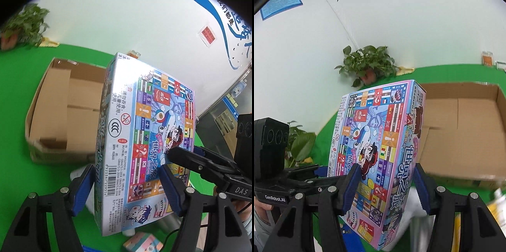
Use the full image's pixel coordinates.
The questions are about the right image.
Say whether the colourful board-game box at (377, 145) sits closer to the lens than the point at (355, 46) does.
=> Yes
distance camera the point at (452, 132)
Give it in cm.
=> About 30.5 cm
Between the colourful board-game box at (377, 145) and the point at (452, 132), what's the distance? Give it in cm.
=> About 28.9 cm
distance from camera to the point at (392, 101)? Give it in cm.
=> About 11.0 cm
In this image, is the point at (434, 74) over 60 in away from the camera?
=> No
